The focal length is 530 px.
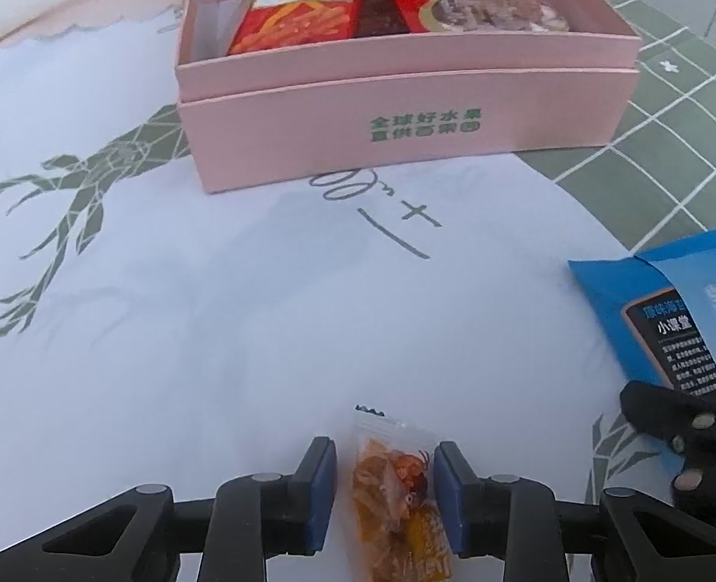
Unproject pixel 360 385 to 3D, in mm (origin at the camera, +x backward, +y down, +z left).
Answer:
(-180, 32, -1)

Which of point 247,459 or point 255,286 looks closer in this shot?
point 247,459

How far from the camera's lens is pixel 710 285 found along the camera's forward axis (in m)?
0.180

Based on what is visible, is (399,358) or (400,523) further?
(399,358)

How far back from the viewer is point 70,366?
18.7 centimetres

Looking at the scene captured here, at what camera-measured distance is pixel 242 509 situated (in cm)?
8.5

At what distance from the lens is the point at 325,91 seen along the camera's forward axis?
0.193 meters

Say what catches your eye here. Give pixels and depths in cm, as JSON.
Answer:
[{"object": "open pink box", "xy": [408, 91], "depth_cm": 19.7}]

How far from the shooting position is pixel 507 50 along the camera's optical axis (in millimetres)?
187

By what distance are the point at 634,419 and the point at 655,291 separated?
5.2cm

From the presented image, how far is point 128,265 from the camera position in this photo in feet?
0.691

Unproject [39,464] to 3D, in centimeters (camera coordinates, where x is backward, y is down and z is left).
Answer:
(-16.6, 6.3, 12.2)

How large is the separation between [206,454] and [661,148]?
0.265 meters

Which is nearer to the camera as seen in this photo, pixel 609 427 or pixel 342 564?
pixel 342 564

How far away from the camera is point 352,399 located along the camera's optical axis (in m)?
0.178

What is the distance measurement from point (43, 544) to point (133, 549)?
1.6 centimetres

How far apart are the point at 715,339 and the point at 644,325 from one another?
32 mm

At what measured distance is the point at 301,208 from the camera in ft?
0.731
